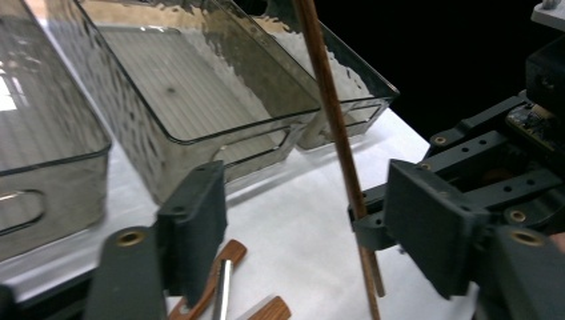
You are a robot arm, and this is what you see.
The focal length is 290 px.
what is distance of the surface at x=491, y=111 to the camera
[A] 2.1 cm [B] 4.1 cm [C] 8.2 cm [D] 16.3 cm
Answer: [D] 16.3 cm
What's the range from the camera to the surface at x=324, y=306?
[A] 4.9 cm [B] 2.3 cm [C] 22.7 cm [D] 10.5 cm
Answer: [C] 22.7 cm
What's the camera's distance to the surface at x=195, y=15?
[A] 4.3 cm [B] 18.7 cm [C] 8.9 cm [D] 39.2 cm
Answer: [D] 39.2 cm
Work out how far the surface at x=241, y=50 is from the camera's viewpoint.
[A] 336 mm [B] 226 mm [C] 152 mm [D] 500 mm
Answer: [A] 336 mm
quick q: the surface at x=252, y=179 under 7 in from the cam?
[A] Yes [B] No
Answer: [B] No
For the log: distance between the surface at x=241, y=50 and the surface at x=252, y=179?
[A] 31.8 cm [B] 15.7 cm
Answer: [B] 15.7 cm
